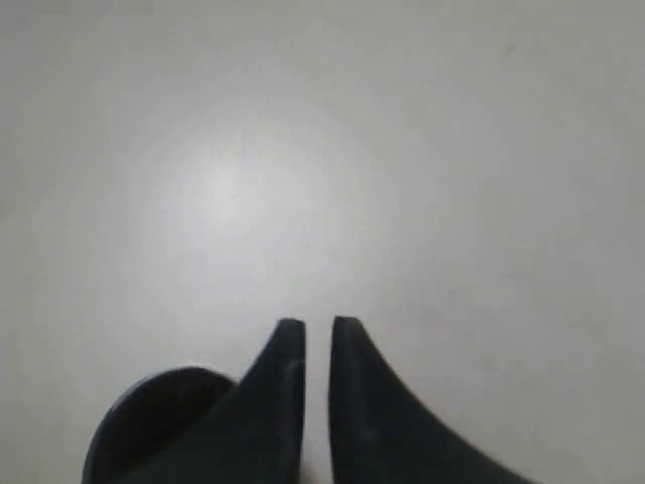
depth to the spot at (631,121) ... 0.309 m
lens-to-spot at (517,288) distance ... 0.269 m
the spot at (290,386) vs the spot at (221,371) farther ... the spot at (221,371)
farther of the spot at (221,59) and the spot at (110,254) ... the spot at (221,59)
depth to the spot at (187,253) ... 0.303 m
